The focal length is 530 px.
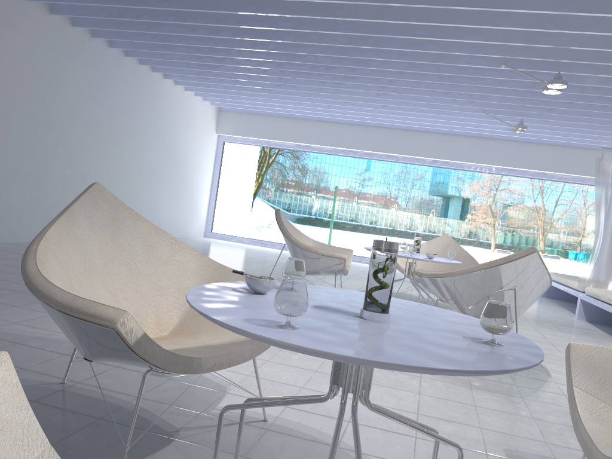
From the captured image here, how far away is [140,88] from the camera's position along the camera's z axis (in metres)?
7.48

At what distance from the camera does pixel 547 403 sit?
103 inches

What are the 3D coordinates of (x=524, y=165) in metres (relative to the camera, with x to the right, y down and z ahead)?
(3.64, -1.06, 8.82)

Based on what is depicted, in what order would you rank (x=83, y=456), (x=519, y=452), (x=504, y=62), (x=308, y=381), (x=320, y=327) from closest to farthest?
(x=320, y=327)
(x=83, y=456)
(x=519, y=452)
(x=308, y=381)
(x=504, y=62)

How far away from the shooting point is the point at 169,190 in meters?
8.70

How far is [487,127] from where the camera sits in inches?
325

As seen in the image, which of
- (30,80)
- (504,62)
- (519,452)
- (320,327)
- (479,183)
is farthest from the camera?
(479,183)

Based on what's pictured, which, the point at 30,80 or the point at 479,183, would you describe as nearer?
the point at 30,80

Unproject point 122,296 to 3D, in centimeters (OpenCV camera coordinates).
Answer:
(-63, 23, 183)

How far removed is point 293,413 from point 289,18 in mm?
4053

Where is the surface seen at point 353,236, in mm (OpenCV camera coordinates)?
(1011, 146, 11274)

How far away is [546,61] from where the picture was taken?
16.9 feet

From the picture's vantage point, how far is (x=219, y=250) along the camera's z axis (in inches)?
320

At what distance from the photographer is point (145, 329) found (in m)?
1.85

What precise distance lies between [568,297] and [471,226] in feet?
9.66

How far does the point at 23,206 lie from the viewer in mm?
5675

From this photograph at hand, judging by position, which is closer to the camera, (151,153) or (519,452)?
(519,452)

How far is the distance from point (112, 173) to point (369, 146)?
175 inches

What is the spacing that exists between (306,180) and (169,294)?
9.65m

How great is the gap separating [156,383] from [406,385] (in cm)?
119

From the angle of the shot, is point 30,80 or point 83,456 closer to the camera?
point 83,456

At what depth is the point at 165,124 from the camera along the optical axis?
828cm

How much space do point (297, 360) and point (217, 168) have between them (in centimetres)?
791
